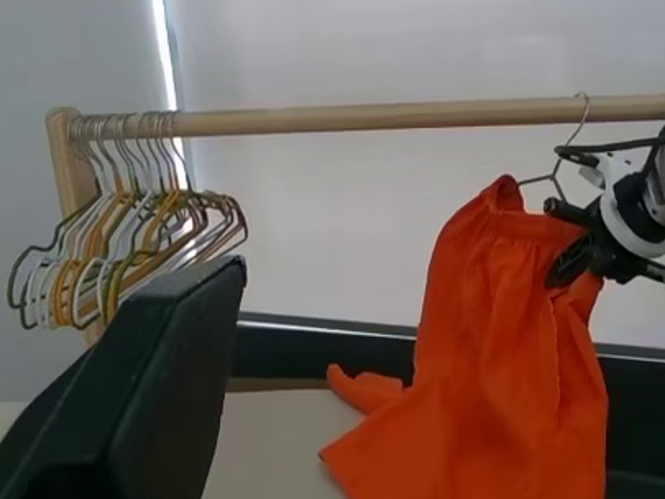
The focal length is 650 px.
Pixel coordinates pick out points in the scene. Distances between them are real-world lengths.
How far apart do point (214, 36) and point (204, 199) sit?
269mm

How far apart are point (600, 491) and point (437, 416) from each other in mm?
150

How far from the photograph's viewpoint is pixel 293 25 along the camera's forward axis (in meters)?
0.915

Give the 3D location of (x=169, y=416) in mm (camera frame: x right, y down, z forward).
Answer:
(-18, 19, 74)

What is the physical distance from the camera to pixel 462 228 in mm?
593

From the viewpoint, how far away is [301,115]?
0.698m

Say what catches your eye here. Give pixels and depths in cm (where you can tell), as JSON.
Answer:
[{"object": "coloured hangers", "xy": [117, 245]}, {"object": "wire hanger", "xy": [573, 133]}, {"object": "wooden rail", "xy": [362, 117], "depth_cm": 66.3}, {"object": "orange shorts", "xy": [503, 391], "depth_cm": 54.2}]

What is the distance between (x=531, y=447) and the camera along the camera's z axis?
0.508m

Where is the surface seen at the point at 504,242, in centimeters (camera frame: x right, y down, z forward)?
(15.4, -0.7, 56.9)

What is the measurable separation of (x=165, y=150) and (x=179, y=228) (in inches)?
3.68

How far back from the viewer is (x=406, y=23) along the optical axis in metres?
0.876

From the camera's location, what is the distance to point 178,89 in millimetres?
967

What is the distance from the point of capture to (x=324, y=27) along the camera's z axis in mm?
905

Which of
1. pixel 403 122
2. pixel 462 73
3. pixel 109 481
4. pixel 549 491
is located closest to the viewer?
pixel 109 481

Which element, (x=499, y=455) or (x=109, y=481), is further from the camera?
(x=499, y=455)

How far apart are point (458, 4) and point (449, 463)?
604 millimetres

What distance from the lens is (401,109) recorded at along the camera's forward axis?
64.6cm

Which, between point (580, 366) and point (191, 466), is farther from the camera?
point (580, 366)
